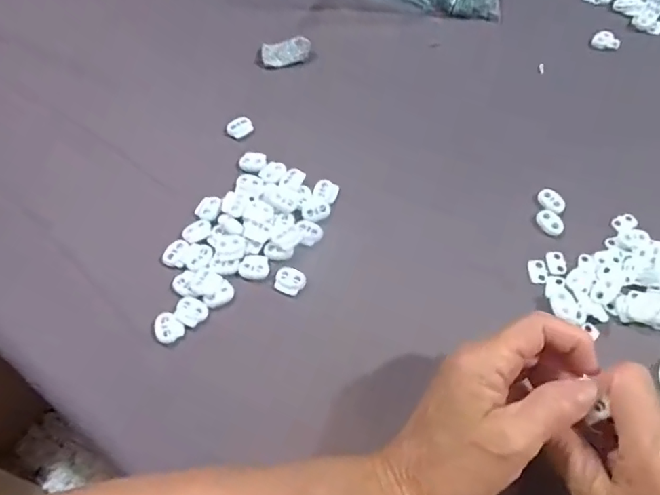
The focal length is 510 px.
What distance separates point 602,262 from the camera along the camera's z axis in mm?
358

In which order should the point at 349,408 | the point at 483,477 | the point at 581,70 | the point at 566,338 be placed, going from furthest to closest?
1. the point at 581,70
2. the point at 349,408
3. the point at 566,338
4. the point at 483,477

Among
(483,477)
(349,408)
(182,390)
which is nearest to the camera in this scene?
(483,477)

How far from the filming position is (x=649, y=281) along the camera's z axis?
0.346 meters

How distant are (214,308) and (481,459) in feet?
0.700

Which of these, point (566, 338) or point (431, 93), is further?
point (431, 93)

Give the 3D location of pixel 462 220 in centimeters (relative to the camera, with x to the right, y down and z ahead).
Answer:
(19.0, -3.9, 72.1)

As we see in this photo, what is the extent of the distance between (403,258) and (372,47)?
282mm

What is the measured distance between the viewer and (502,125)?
69.5 cm

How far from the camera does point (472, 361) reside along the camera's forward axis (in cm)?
25.2

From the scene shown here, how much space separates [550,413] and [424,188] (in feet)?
1.634

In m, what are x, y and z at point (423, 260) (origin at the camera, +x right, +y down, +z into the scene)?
(0.133, 0.018, 0.719)

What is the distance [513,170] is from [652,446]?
533 mm

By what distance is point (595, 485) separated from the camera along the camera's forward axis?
0.240 m

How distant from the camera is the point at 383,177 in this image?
2.256ft

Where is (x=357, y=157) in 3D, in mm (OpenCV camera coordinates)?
(36, -118, 668)

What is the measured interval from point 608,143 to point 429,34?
0.278m

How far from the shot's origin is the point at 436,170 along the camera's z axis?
70.5cm

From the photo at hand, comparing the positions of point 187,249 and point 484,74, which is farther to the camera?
point 484,74

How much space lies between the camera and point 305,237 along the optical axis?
38.8 cm

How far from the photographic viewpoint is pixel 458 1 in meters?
0.506

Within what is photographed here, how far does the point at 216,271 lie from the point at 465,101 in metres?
0.461

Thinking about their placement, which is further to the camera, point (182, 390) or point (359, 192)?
point (359, 192)
